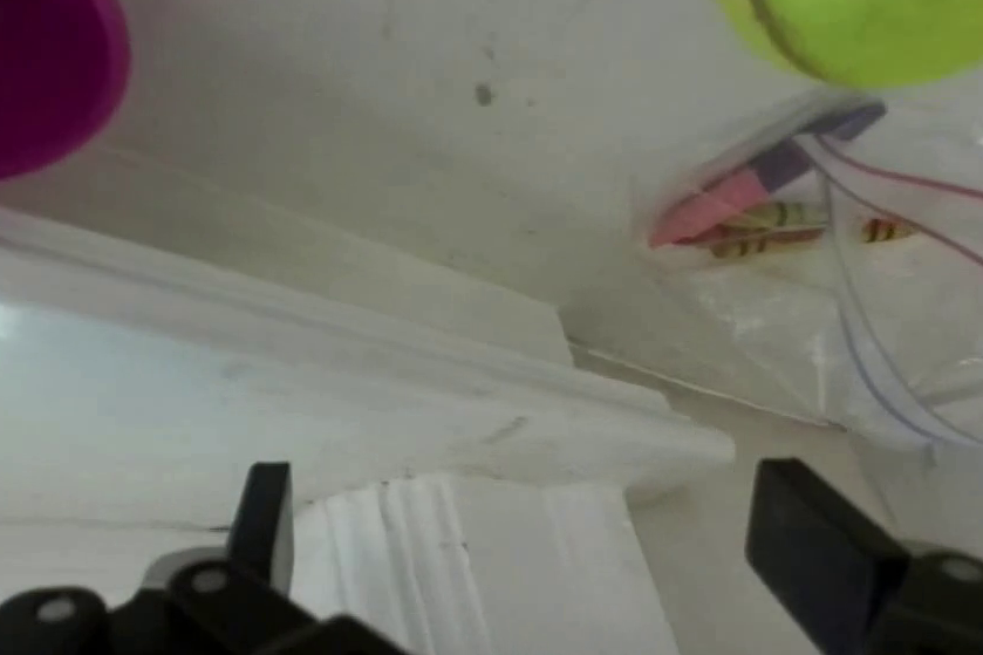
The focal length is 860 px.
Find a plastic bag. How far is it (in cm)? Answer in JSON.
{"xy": [914, 300], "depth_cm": 25.9}
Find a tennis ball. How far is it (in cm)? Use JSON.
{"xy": [867, 15], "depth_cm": 13.6}
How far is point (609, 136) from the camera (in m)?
0.23
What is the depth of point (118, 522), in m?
0.21
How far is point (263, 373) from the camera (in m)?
0.16
